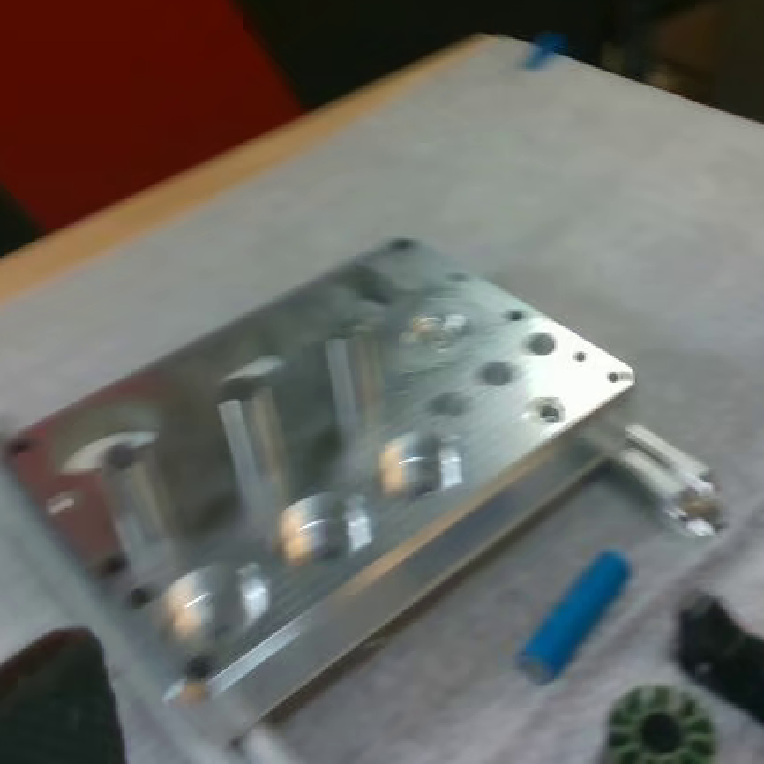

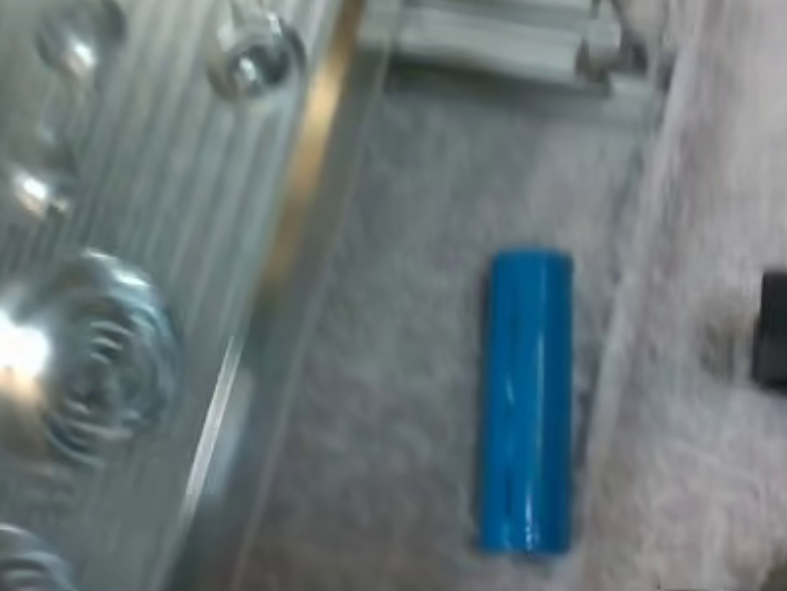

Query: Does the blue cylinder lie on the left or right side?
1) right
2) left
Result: 1)
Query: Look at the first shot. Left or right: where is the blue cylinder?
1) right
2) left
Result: 1)
